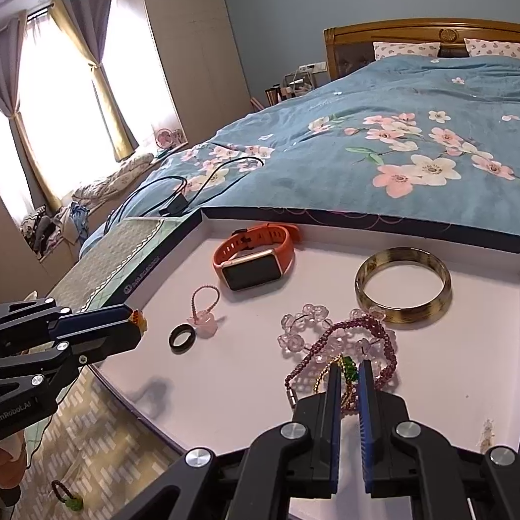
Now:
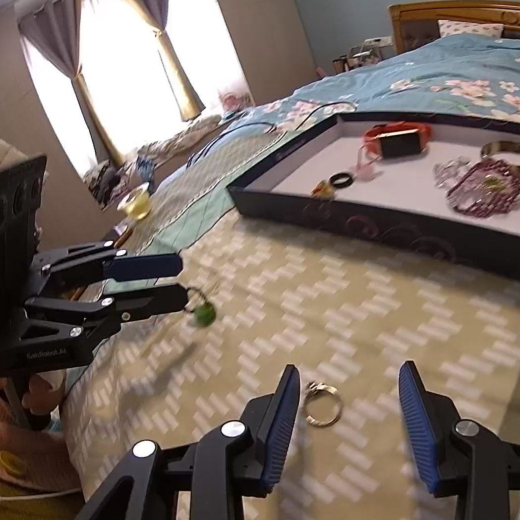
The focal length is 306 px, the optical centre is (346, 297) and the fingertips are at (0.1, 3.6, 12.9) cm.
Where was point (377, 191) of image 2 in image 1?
[216, 358]
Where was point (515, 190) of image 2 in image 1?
[390, 364]
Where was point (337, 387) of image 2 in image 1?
out of view
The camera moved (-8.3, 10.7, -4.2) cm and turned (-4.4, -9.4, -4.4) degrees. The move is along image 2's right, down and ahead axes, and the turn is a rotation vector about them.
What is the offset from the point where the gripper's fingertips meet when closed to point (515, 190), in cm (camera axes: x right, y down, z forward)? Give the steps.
Same point in image 1: (390, 364)
Lens distortion: too large to triangulate
Estimated depth ≈ 18.6 cm
Right of the camera ≈ 12.2 cm
Down from the camera ≈ -7.7 cm
From the fingertips = (right, down, depth) − fingertips = (12.2, -7.7, 18.6) − (0.1, 3.6, 12.9) = (12.1, -11.3, 5.7) cm
Between the fingers? no
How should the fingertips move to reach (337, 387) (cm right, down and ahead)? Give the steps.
Same point in image 1: out of view, so can't triangulate
Estimated depth ≈ 13.8 cm
Right of the camera = (x − centre x) × depth / focal length = (337 − 346) × 13.8 / 306 = -0.4 cm
Down from the camera = (y − centre y) × depth / focal length = (387 − 297) × 13.8 / 306 = 4.1 cm
From the fingertips = (right, down, depth) − fingertips = (-0.4, 4.1, 13.8) − (0.1, 3.6, 12.9) = (-0.5, 0.5, 0.9) cm
Between the fingers? maybe
